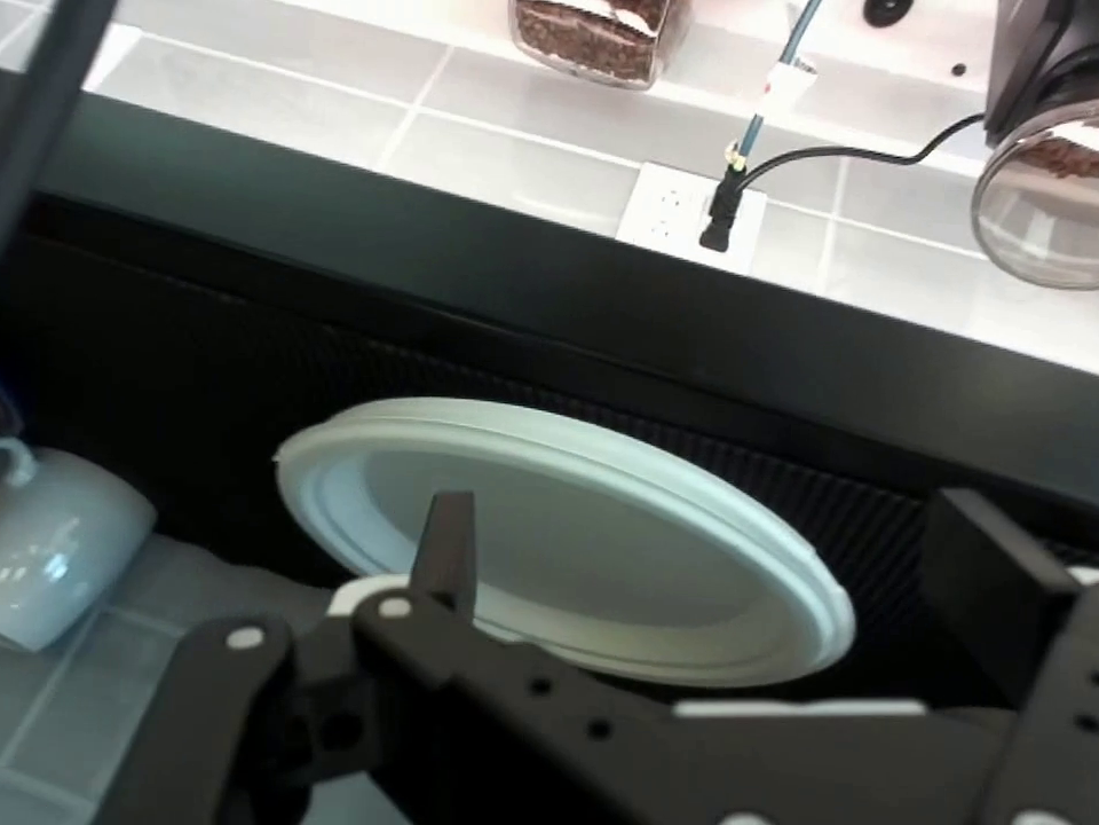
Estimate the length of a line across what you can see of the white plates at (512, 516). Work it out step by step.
Actual span ≈ 20.6 cm
Edges: (294, 435), (850, 642)
Span in the image = √((850 − 294)² + (642 − 435)²) = 593 px
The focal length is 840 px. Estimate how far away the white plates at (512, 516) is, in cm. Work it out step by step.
Distance from the camera = focal length × actual span ÷ span in the image = 840 × 20.6 ÷ 593 = 29.2 cm
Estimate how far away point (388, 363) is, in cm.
28.9
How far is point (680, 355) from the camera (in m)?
0.254
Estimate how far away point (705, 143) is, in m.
0.799
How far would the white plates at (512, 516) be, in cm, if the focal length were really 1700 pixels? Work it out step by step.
Distance from the camera = focal length × actual span ÷ span in the image = 1700 × 20.6 ÷ 593 = 59.1 cm
